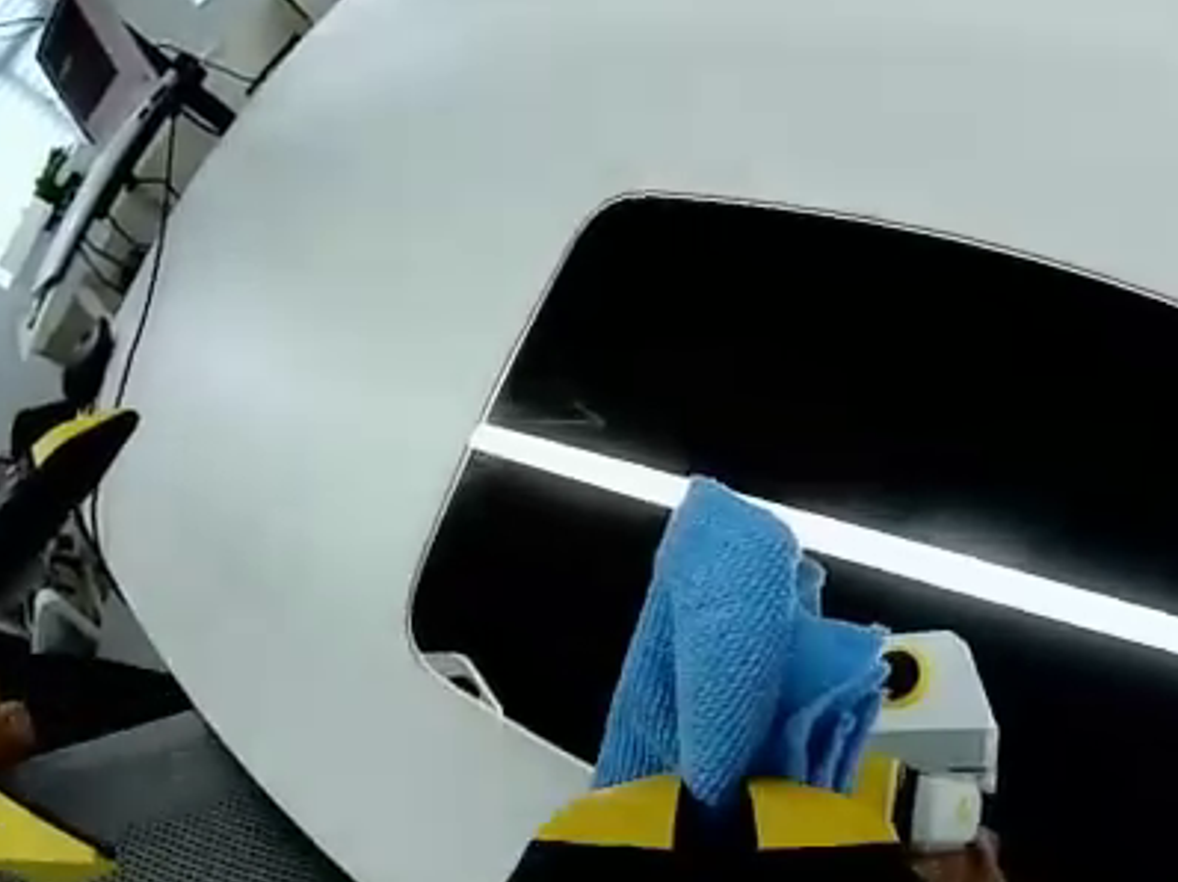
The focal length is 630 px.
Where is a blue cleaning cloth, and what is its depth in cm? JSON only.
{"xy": [741, 685], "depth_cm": 9.8}
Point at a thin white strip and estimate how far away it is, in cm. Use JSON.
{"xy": [936, 566], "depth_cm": 12.6}
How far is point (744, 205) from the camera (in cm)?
17.4
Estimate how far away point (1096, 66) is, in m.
0.155
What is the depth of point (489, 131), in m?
0.241
